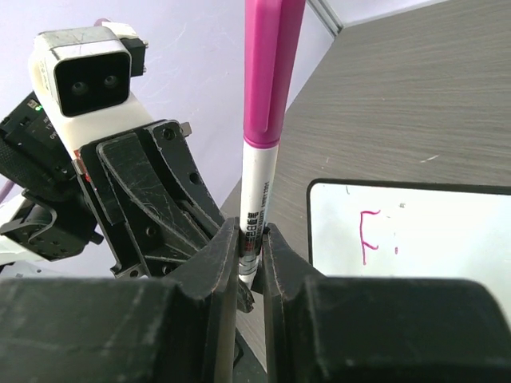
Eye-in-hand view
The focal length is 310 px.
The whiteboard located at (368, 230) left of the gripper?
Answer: No
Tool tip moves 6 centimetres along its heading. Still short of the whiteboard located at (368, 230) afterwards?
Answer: Yes
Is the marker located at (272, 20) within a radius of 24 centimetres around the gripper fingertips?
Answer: Yes
